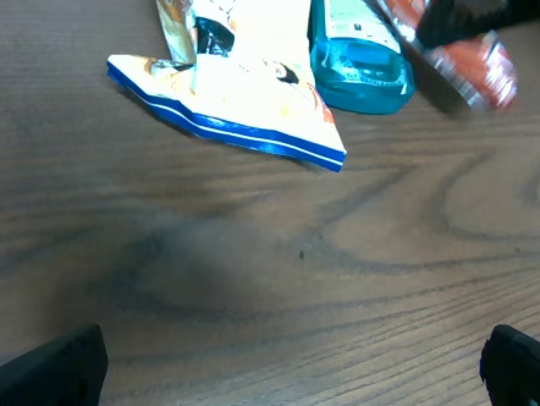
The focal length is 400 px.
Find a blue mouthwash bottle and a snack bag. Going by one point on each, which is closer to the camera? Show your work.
Blue mouthwash bottle: at (364, 77), depth ≈ 26.5 cm
Snack bag: at (233, 91), depth ≈ 21.8 cm
Depths: 21.8 < 26.5
Answer: snack bag
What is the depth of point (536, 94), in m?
0.369
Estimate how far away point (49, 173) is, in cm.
21.2
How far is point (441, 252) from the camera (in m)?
0.269
